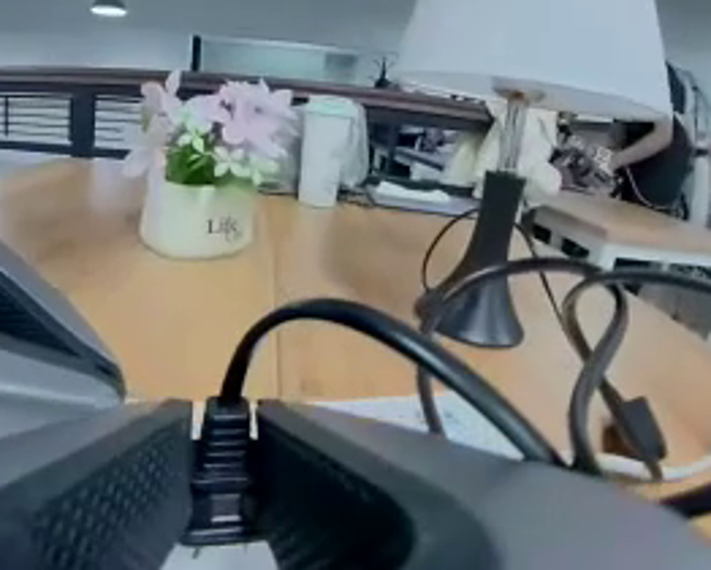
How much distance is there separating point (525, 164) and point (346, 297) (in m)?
0.809

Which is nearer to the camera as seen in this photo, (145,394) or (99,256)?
(145,394)

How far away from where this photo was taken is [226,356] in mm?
258

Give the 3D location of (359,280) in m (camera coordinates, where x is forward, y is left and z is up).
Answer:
(0.428, -0.004, 0.004)

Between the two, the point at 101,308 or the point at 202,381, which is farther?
the point at 101,308

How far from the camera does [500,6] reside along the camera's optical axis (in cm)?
21.7

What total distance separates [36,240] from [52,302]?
1.042ft

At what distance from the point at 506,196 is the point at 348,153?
41.3cm

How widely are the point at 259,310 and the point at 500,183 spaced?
216 millimetres

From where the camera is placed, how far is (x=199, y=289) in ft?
1.103

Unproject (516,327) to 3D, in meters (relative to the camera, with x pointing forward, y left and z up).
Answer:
(0.361, -0.136, -0.037)

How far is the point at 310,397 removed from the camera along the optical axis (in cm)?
24.2

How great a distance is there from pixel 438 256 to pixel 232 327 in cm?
33.4

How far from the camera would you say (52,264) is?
0.307 meters

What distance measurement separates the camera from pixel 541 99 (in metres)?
0.300

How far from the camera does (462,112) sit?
102.2 centimetres

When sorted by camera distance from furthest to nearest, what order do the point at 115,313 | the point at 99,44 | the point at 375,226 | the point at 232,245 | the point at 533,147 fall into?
the point at 99,44, the point at 533,147, the point at 375,226, the point at 232,245, the point at 115,313

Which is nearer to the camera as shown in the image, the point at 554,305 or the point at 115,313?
the point at 115,313

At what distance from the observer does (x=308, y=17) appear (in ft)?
15.856

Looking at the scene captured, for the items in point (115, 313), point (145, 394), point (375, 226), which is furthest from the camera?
point (375, 226)

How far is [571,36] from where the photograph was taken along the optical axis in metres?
0.208

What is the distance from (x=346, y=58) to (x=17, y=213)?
19.681ft

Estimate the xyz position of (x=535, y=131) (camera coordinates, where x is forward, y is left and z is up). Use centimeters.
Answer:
(98.6, -45.9, 35.5)
